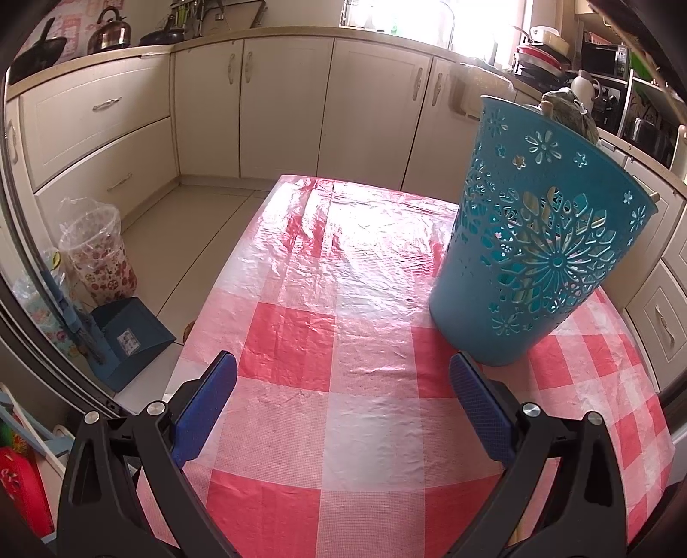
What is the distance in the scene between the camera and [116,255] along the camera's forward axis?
535 mm

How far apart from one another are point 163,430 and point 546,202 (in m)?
0.166

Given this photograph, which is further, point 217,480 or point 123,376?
point 123,376

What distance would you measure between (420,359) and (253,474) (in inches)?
4.86

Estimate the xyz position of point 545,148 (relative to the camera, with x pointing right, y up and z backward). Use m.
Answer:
(0.088, 0.056, -0.078)

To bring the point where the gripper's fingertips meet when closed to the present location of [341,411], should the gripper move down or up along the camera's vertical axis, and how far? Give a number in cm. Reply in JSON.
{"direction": "down", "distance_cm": 3.8}

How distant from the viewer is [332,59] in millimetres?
732

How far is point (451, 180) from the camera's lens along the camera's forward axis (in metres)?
1.007

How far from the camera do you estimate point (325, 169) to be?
1.063 meters

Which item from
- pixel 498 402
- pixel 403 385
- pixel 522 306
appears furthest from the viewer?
pixel 403 385

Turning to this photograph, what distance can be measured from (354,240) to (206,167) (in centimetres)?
118.9

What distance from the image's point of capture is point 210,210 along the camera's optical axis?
1031mm

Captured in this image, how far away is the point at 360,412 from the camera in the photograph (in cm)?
13.3

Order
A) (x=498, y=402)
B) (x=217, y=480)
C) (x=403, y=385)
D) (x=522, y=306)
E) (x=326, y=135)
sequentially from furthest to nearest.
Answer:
1. (x=326, y=135)
2. (x=403, y=385)
3. (x=522, y=306)
4. (x=217, y=480)
5. (x=498, y=402)

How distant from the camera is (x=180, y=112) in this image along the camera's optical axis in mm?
881

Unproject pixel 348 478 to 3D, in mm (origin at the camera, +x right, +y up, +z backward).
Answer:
(4, -100, -104)

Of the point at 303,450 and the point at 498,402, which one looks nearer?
the point at 498,402

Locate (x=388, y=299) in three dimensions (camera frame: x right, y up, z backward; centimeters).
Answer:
(3.6, -1.6, -20.0)

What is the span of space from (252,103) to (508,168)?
111.5 centimetres

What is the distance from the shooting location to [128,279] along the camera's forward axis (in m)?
0.612

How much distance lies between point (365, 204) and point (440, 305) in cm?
16.6

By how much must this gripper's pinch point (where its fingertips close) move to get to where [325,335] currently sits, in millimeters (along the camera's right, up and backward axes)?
(-10, -2, -37)

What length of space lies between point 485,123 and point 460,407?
0.551ft

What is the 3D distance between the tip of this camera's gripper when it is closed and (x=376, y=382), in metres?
0.039

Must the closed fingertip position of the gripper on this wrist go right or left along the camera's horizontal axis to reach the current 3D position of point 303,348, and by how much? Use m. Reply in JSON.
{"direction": "left", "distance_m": 0.023}

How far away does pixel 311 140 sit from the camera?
3.201 feet

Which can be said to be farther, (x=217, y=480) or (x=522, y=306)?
(x=522, y=306)
